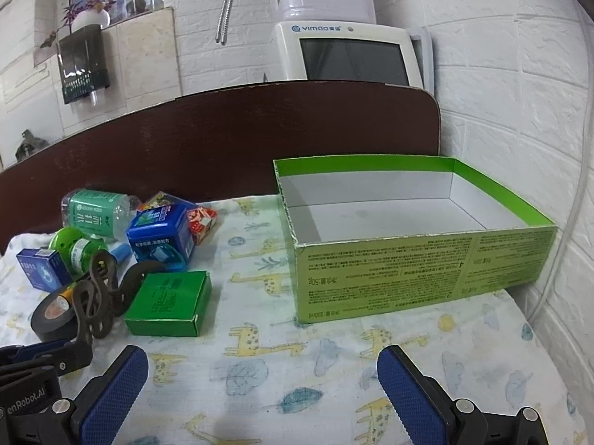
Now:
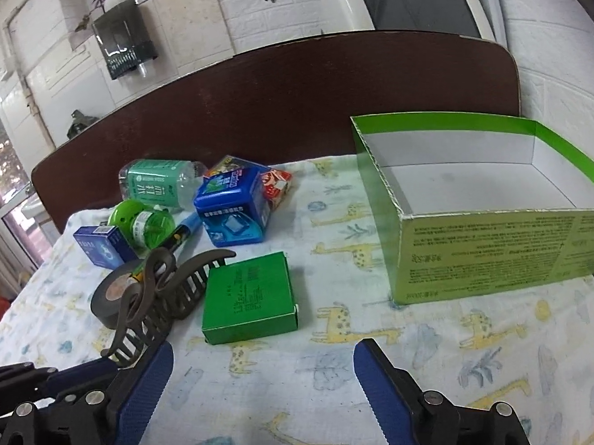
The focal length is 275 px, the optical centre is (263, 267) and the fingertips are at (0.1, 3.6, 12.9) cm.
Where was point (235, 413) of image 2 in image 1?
[159, 416]
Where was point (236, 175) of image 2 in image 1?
[165, 211]
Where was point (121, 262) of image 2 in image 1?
[59, 285]
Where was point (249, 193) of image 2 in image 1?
[175, 228]
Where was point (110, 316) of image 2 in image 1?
[48, 333]
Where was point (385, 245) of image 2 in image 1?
[293, 274]
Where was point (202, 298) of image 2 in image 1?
[126, 309]
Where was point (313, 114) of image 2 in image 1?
[241, 157]
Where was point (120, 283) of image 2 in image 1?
[58, 304]
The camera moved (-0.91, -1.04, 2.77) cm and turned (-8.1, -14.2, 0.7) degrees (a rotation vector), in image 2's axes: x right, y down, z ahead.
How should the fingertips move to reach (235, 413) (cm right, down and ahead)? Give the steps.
Same point in image 1: (159, 416)
Lens distortion: too large to triangulate
Estimated depth ≈ 13.5 cm
Right of the camera ≈ -1.5 cm
Down from the camera ≈ 8.0 cm
Offset = (right, down, depth) − fingertips = (-1.5, 8.0, 13.5) − (0.1, 3.6, 12.9) = (-1.6, 4.4, 0.6) cm
Is that point where the fingertips would close? no
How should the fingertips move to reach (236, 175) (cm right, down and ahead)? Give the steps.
Same point in image 1: (165, 211)
Lens distortion: small
Corrected for the turn = (165, 211) rotated by (8.1, 14.2, -0.7) degrees = (234, 174)
Parallax in x = 234 − 236 = -2 px, too small to triangulate
Estimated depth ≈ 23.3 cm
Right of the camera ≈ -2.3 cm
Down from the camera ≈ -8.1 cm
Offset = (right, down, depth) − fingertips = (-2.3, -8.1, 23.3) − (0.1, 3.6, 12.9) = (-2.4, -11.7, 10.4) cm
Is that point where the fingertips would close? no
